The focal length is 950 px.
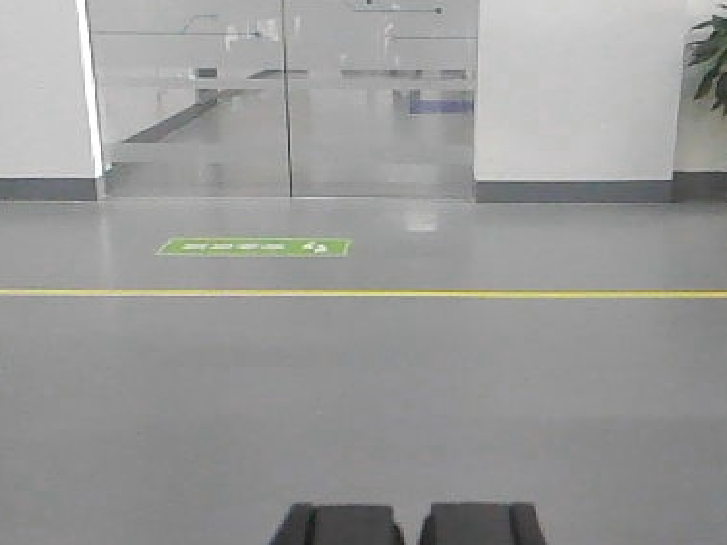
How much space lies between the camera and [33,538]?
180.7 centimetres

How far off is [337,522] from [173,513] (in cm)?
185.7

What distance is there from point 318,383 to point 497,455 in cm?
57.3

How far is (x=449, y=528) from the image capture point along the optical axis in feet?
0.358

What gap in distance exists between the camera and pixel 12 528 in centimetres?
184.7

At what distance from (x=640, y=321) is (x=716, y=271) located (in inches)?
25.34

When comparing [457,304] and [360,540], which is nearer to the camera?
[360,540]

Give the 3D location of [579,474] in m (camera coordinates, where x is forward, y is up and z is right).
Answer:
(1.998, -0.426, 0.452)

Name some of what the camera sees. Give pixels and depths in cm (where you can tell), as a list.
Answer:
- glass doors [283, 29]
- green floor sign [256, 246]: 373.9 cm

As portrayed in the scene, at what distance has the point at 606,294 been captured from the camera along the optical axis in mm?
3114

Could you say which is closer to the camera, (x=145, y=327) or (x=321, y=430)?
(x=321, y=430)

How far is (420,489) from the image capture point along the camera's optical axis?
6.380 feet

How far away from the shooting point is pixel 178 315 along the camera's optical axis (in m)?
2.992

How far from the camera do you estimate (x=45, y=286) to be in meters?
3.307

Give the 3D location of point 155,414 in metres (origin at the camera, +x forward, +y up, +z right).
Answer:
(2.313, -0.342, -0.497)

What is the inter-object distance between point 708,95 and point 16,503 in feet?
11.691

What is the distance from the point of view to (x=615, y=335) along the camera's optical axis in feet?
9.048

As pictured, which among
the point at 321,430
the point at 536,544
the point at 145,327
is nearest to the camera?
the point at 536,544
